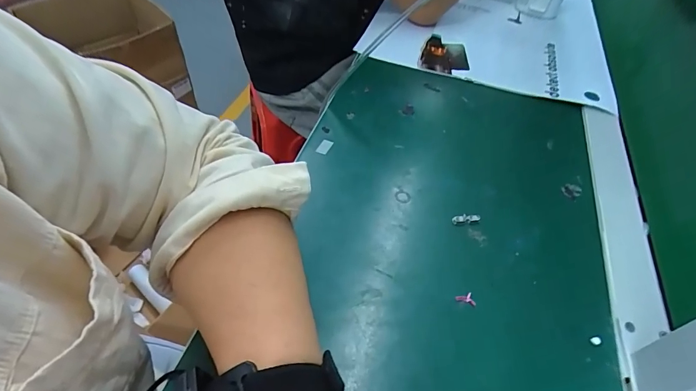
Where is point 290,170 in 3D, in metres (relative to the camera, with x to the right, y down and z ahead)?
(-0.039, -0.017, 0.265)

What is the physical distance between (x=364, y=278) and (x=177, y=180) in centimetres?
15.8

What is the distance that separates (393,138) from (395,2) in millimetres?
297

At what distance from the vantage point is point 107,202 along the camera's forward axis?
0.740 ft

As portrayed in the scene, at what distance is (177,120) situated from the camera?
0.879ft

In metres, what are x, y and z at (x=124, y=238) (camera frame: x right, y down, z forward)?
(-0.163, 0.031, 0.284)

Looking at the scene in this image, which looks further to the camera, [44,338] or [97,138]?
[97,138]

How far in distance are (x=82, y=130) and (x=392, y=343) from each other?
23.6 centimetres

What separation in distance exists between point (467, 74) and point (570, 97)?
129 millimetres

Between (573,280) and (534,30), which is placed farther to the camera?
(534,30)

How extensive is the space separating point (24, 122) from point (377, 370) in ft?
0.811

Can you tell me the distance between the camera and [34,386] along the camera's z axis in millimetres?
173

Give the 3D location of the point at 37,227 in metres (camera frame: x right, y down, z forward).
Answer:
(-0.148, 0.015, 0.186)

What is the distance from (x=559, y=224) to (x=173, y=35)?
122.3 centimetres

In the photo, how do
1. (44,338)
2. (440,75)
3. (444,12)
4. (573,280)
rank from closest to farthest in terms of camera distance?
(44,338) → (573,280) → (440,75) → (444,12)

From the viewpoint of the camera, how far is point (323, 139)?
0.409 m

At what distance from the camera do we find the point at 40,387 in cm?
17.6

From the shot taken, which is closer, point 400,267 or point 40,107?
point 40,107

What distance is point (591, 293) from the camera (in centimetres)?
31.8

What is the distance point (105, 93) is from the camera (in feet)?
0.733

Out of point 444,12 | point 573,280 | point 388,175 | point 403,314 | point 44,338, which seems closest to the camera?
point 44,338

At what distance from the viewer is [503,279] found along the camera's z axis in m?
0.320

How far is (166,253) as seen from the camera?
24.5 cm
